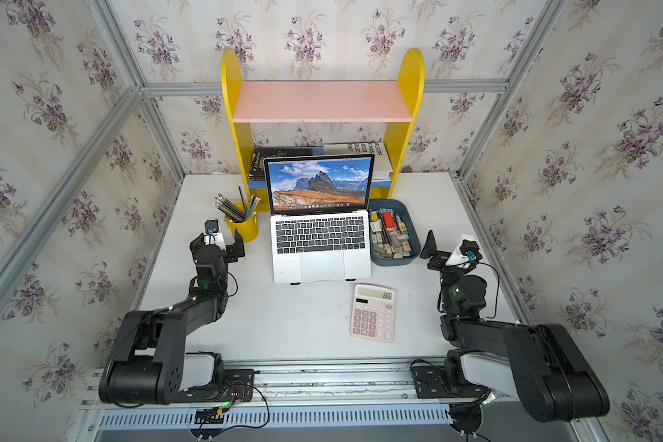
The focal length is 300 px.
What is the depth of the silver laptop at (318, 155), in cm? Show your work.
Endpoints: (264, 157), (373, 153)
Real size: about 29.5 cm
Apparent size = sqrt((373 - 264)^2 + (157 - 153)^2) = 109 px
Distance from the camera = focal length * real size / apparent size = 300 * 29.5 / 109 = 81.2 cm
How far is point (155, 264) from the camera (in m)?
0.977
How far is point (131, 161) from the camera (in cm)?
94.4
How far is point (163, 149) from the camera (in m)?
1.126
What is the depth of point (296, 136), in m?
1.153
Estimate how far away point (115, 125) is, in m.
0.810
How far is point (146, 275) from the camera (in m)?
0.992
